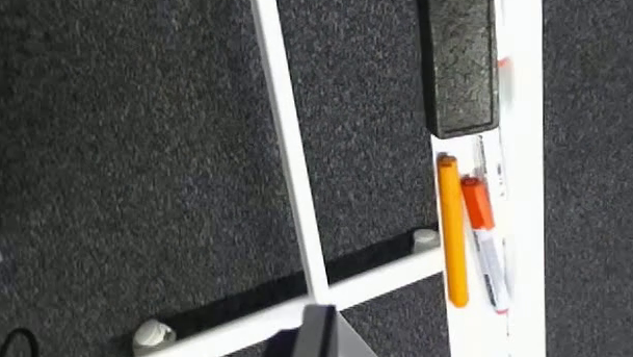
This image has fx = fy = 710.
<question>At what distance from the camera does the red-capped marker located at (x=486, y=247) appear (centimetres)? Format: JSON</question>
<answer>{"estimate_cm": 59}</answer>
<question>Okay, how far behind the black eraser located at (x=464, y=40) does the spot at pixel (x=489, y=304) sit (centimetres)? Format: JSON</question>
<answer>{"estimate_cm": 13}</answer>
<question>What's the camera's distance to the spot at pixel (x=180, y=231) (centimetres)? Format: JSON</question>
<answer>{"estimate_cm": 134}</answer>
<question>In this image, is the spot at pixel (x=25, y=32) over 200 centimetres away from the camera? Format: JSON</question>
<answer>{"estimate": false}</answer>
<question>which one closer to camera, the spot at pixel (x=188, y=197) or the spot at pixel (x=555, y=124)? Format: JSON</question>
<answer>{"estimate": "spot at pixel (x=188, y=197)"}</answer>
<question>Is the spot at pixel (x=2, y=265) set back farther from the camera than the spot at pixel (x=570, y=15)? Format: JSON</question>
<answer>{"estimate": false}</answer>
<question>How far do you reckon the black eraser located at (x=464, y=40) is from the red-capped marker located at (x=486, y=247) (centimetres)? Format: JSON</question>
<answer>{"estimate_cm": 19}</answer>
